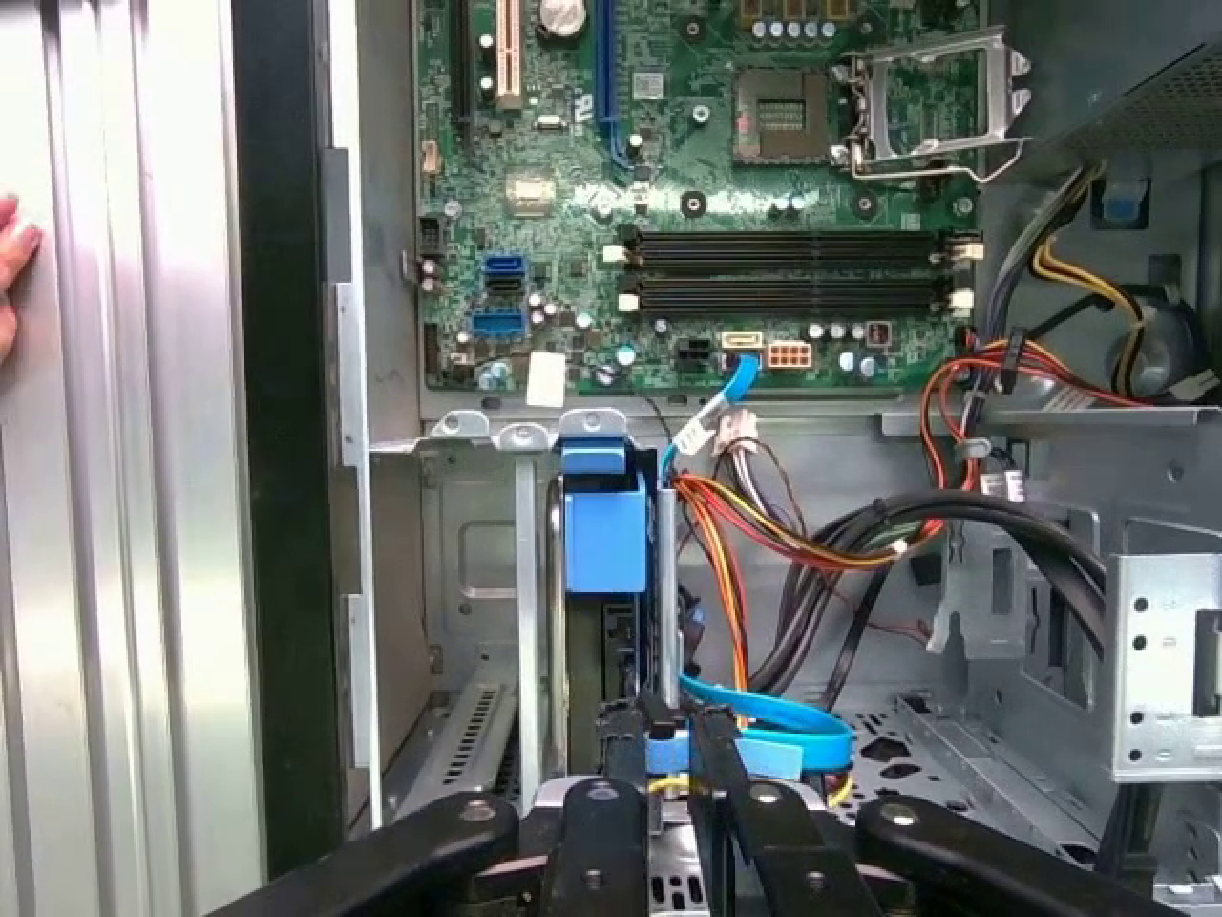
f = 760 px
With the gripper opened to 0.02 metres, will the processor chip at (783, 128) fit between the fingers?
No.

